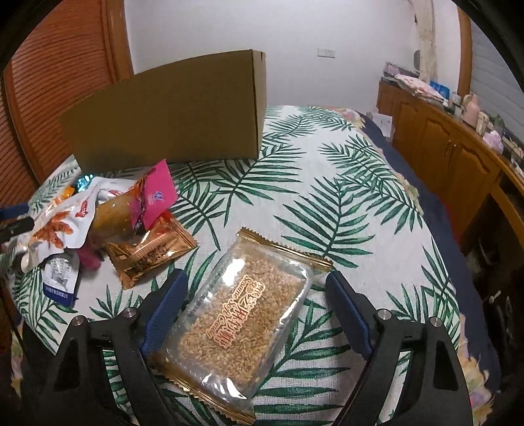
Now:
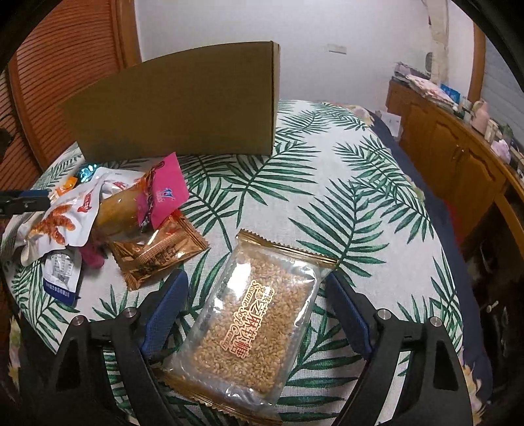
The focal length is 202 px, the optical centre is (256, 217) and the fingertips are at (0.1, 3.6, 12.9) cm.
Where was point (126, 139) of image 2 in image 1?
[121, 150]
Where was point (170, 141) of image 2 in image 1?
[161, 150]
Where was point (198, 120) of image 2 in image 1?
[187, 129]
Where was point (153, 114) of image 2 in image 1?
[145, 125]
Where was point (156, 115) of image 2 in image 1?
[147, 125]
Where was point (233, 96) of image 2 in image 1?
[218, 105]
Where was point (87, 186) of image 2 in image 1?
[84, 194]
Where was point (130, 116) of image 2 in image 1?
[124, 127]
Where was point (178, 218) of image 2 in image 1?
[169, 219]
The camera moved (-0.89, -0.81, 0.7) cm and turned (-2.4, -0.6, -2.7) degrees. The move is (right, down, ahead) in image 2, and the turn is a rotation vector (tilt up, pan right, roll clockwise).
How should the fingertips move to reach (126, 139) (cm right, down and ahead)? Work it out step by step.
Same point in image 1: (121, 150)
Lens distortion: too large to triangulate
Depth ≈ 20.6 cm
Right of the camera ≈ -16.7 cm
Down from the camera ≈ -10.1 cm
From the fingertips = (right, down, depth) - fingertips = (-16.7, -10.1, 20.6) - (0.1, 3.6, 12.9) = (-16.8, -13.7, 7.7) cm
Would the fingertips close on that exact spot? no
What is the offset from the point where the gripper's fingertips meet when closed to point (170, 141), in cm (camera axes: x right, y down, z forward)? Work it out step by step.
Same point in image 1: (161, 150)
Lens distortion: too large to triangulate
Depth ≈ 20.8 cm
Right of the camera ≈ -10.0 cm
Down from the camera ≈ -8.9 cm
From the fingertips = (right, down, depth) - fingertips = (-10.0, -8.9, 20.8) - (0.1, 3.6, 12.9) = (-10.1, -12.5, 7.9) cm
Would the fingertips close on that exact spot? no
